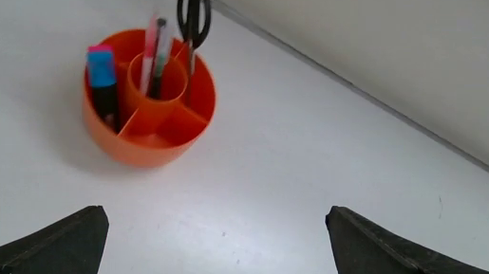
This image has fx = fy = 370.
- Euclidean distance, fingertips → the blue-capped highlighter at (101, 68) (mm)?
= 286
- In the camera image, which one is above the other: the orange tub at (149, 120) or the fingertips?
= The orange tub at (149, 120)
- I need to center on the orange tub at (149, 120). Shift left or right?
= left
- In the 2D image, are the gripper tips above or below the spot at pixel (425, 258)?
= Above
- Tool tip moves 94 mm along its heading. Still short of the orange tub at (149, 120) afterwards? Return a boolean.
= True
